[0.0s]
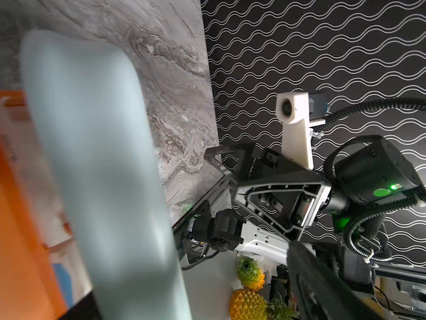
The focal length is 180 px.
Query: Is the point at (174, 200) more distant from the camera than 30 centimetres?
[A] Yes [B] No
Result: [A]
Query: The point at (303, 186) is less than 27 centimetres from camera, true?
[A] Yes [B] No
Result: [A]
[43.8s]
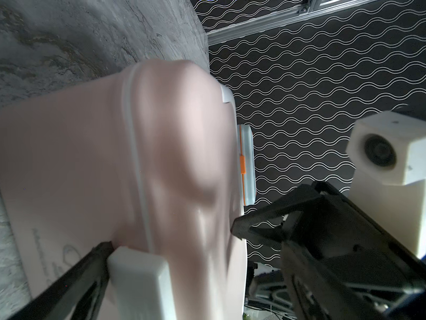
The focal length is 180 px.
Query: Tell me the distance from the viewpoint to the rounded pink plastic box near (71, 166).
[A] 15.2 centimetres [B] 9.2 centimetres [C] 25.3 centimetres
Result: [B]
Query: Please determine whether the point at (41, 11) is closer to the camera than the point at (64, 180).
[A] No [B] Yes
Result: [A]
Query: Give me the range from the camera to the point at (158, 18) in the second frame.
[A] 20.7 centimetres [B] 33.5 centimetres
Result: [B]
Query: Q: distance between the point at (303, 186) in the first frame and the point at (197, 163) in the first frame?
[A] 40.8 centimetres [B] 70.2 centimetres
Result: [A]
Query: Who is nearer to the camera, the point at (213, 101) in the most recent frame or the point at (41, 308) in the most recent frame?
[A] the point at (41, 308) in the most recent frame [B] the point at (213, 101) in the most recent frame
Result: [A]
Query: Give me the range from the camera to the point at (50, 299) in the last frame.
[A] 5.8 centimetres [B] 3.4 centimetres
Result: [A]
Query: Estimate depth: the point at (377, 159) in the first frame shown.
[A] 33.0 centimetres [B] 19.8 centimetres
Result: [B]
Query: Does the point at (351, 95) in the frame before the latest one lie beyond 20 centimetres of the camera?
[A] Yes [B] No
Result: [A]
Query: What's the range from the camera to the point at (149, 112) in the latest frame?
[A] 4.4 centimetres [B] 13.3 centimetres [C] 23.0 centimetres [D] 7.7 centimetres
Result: [D]
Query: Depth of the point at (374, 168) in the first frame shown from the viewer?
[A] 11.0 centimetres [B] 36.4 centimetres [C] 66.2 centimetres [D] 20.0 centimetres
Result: [D]
